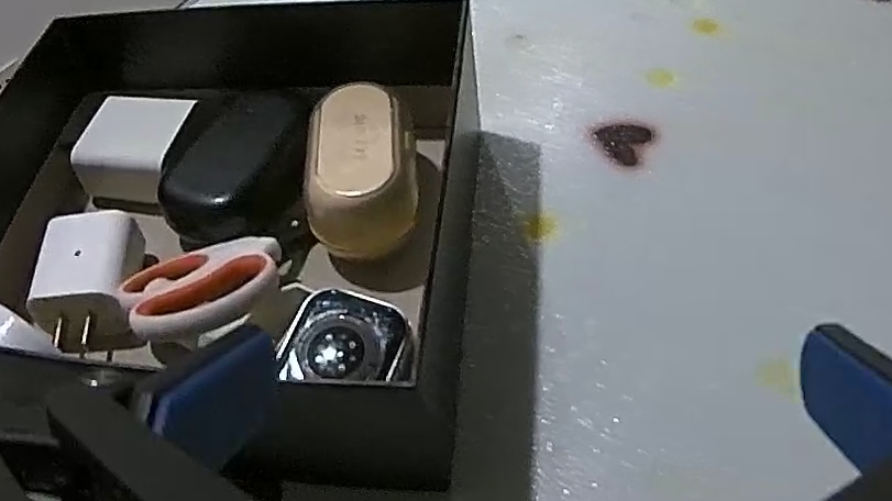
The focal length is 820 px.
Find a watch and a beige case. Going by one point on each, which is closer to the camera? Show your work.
Watch: at (342, 343), depth: about 24.1 cm
Beige case: at (361, 170), depth: about 28.7 cm
Depths: 24.1 < 28.7
Closer to the camera: watch
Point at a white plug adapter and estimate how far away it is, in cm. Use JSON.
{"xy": [84, 264], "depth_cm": 26.9}
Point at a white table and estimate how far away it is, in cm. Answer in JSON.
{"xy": [804, 137], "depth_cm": 35.7}
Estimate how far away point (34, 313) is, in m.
0.259
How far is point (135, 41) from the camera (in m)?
0.333
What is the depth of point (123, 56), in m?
0.337
